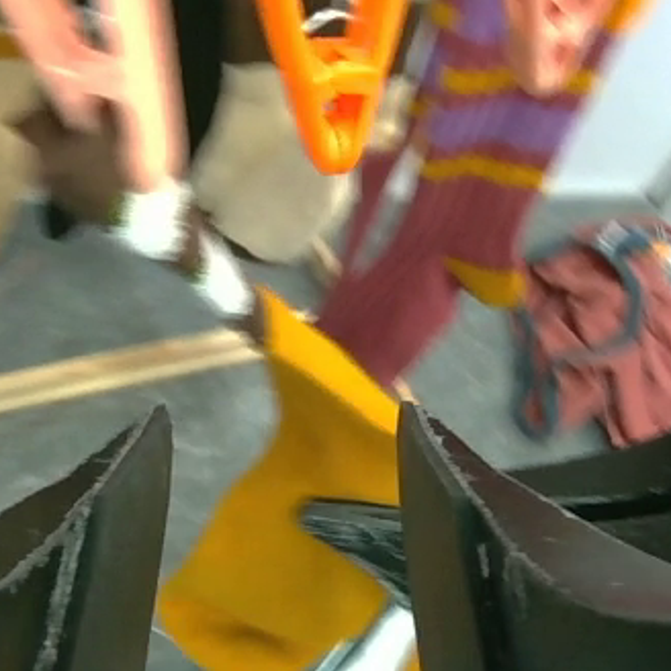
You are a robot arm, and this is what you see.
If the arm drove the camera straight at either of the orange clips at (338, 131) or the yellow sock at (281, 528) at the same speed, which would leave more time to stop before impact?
the yellow sock
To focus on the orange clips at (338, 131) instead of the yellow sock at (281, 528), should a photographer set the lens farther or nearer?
nearer
